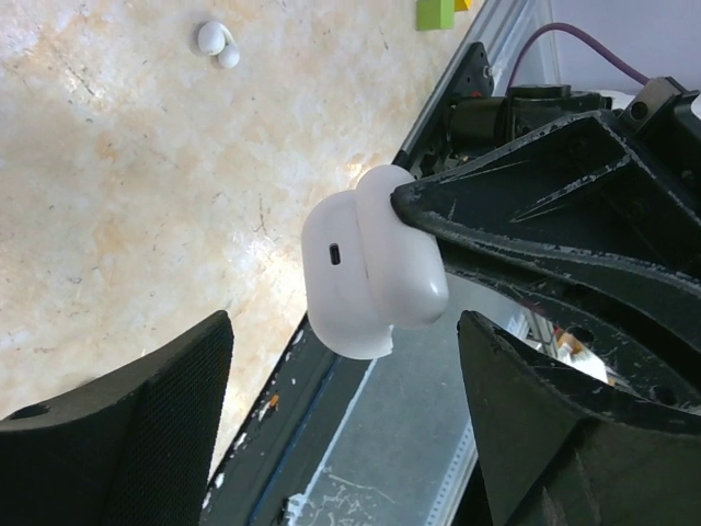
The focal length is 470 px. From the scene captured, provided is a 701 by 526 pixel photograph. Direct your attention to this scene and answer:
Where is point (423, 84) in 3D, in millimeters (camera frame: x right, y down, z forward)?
(73, -178, 473)

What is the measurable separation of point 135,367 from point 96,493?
0.113ft

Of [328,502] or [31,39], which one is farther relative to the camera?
[328,502]

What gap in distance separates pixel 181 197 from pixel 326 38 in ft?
0.556

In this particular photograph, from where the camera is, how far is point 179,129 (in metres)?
0.278

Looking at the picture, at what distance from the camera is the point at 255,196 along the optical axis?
13.16 inches

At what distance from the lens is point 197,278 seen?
31.0 cm

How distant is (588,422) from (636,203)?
110 millimetres

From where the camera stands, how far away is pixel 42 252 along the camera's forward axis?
0.767ft

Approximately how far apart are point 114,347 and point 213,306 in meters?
0.069

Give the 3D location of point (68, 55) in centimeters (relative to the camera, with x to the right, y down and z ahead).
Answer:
(-13.7, -10.1, 22.5)

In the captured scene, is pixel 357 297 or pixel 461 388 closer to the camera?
pixel 357 297

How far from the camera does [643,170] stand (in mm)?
152

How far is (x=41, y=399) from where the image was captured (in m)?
0.248

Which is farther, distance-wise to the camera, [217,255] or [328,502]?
[328,502]

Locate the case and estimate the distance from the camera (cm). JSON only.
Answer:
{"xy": [367, 269], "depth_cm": 15.2}

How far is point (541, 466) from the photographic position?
8.7cm

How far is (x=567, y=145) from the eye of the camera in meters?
0.168

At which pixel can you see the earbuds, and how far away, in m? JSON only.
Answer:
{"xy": [216, 44], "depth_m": 0.273}
